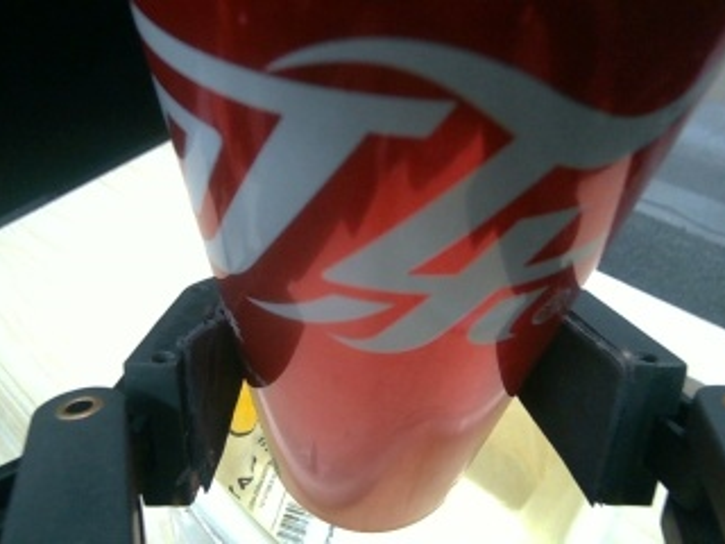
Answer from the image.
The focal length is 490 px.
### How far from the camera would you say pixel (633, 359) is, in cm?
7.1cm

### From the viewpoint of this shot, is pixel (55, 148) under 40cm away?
No

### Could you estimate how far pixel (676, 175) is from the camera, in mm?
1567mm

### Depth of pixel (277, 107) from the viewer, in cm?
4.3cm

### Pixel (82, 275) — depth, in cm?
40.4cm

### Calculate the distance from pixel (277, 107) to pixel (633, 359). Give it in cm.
5.9cm

